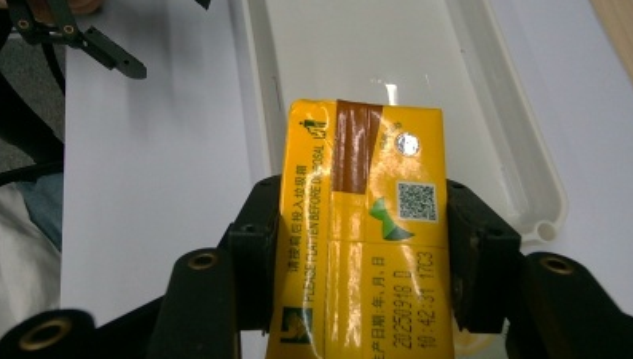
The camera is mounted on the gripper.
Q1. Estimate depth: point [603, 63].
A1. about 318 mm

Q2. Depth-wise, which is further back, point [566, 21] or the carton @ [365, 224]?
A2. point [566, 21]

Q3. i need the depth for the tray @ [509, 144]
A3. about 285 mm

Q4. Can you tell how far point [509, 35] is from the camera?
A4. about 326 mm

